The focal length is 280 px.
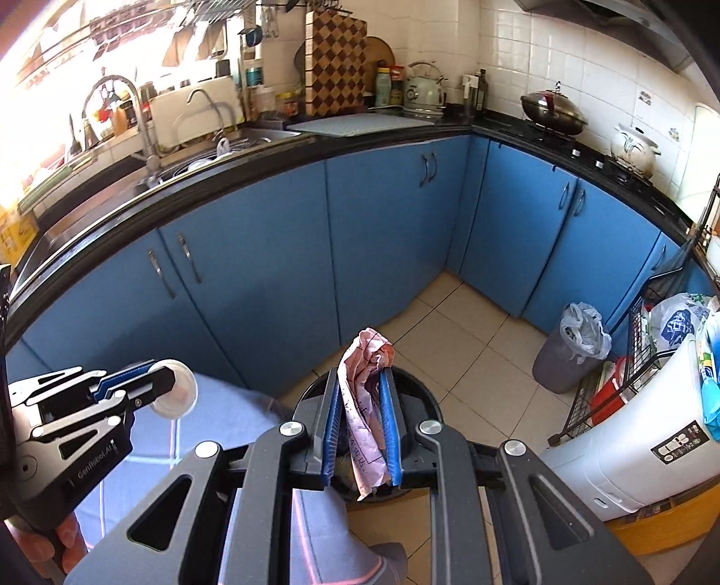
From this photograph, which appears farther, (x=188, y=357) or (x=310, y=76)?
(x=310, y=76)

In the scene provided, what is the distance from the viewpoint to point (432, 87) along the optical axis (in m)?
0.920

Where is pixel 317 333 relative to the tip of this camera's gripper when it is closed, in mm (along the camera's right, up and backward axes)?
(-140, -53, -755)

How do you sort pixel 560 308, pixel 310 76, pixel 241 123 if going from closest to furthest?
pixel 310 76, pixel 241 123, pixel 560 308

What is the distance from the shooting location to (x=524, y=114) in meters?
1.022

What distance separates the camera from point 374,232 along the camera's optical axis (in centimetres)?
79.4

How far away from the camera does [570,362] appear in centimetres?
77.3

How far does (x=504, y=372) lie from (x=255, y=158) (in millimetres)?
1117

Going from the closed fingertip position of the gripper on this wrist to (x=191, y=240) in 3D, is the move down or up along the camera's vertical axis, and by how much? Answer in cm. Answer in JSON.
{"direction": "up", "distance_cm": 15.5}

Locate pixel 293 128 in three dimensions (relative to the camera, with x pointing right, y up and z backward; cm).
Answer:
(-18.7, 49.3, -64.3)

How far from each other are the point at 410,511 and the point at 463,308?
91.9 centimetres

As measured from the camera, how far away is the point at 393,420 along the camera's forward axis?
3.18 inches

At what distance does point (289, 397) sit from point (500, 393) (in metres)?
0.802

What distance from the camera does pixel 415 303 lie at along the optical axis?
4.184 ft

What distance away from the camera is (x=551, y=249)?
87.6 cm

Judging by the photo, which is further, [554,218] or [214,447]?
[554,218]

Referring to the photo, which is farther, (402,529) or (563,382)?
(563,382)

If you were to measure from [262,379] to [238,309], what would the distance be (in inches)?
11.72

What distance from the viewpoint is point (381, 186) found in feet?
2.292

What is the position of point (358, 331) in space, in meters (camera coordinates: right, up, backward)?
(-0.005, -0.099, -1.055)

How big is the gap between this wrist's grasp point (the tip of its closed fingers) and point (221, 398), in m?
0.274

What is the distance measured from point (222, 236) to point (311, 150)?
0.832ft

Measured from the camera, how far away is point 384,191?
71.8 centimetres

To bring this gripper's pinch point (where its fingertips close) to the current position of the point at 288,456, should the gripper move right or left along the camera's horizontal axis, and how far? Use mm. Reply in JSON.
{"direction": "left", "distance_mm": 21}

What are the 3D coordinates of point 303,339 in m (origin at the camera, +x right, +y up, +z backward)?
(-0.177, -0.106, -0.851)

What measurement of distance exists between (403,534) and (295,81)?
1.588 meters

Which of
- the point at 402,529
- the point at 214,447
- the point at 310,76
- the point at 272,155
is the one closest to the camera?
the point at 214,447
